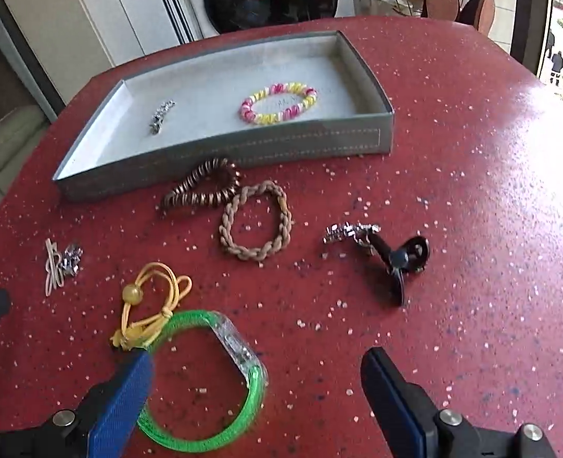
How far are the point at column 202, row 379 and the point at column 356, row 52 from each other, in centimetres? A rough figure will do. Around 31 cm.
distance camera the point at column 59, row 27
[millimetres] Around 708 mm.
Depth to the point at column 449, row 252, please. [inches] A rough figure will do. Around 7 in.
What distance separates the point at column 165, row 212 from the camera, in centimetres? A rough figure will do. Around 23 cm.
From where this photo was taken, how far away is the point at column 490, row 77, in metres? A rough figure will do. Around 0.31 m.
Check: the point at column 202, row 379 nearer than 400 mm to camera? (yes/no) Yes.
